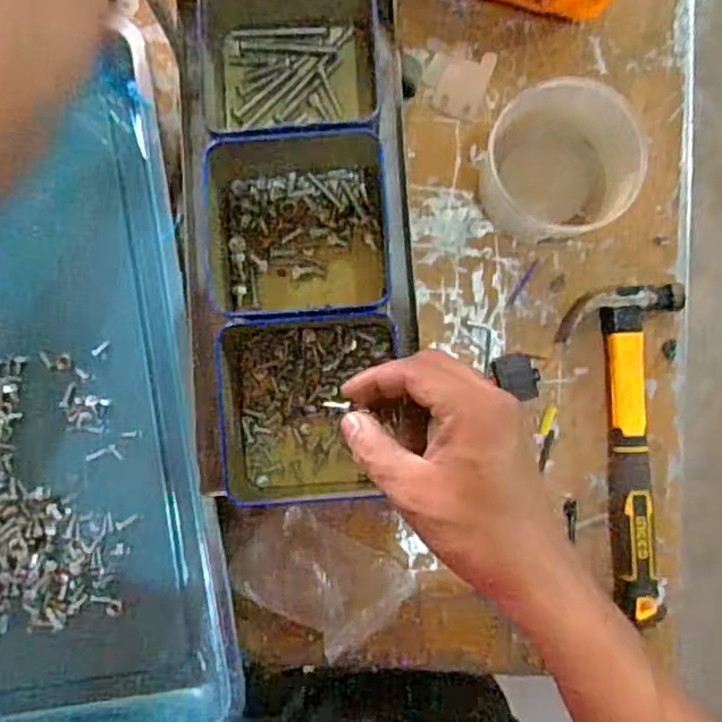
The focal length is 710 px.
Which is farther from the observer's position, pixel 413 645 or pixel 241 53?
pixel 413 645

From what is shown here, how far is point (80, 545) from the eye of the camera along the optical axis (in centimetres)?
60.7

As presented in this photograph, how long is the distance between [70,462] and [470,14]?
522 millimetres

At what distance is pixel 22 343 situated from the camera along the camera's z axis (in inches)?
23.95

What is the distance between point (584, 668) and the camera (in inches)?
13.34

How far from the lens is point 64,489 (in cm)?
60.8

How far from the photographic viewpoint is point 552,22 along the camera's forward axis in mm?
617

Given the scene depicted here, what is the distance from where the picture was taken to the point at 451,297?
0.615 metres

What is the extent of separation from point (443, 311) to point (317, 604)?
27.1 cm

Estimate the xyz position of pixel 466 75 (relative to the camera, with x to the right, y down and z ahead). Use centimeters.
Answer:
(9.2, -25.2, 62.0)

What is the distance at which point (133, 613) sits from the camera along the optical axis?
60.9 centimetres

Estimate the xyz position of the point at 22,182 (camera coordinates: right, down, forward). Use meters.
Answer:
(-0.292, -0.154, 0.601)

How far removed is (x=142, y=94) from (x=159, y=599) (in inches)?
16.69

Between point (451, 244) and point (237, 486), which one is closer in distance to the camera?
point (237, 486)

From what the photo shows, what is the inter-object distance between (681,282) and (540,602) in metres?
0.378

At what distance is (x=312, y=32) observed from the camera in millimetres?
524

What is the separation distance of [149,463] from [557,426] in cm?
35.4

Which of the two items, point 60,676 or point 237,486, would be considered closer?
point 237,486

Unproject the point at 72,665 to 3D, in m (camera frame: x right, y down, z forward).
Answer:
(-0.248, 0.261, 0.606)

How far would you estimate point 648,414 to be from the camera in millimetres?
607

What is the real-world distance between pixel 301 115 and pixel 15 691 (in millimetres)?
540
